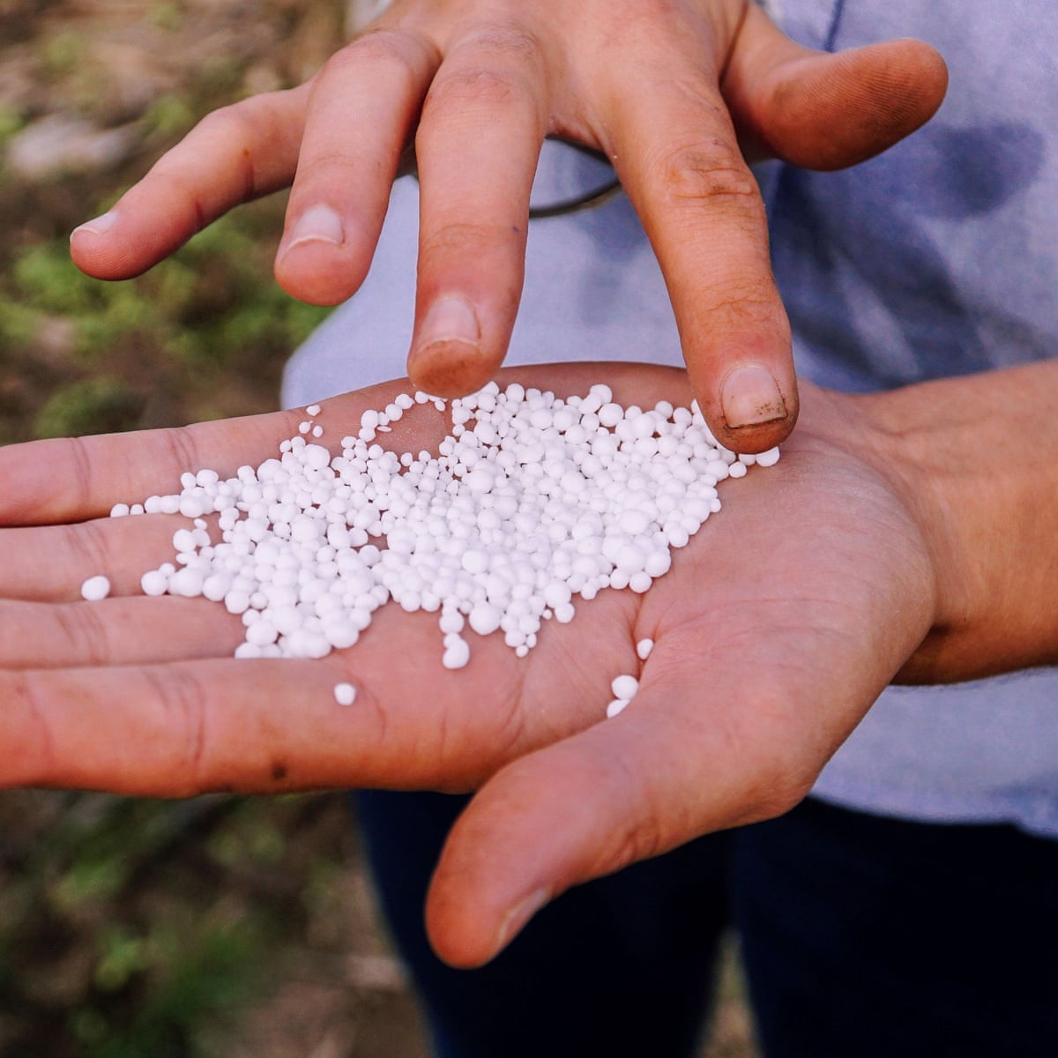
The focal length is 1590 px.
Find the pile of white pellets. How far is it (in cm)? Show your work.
Location: (448, 520)
Edge pixels: (83, 589), (776, 457)
Span in pixels = √((776 - 83)² + (589 - 457)²) = 705 px
Physical span ≈ 12.0 cm
Distance from the camera = focal length · physical span / span in pixels = 1590 · 12.0 / 705 = 27.1 cm
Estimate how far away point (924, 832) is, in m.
0.291
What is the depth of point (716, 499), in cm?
27.0
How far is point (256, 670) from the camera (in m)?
0.225
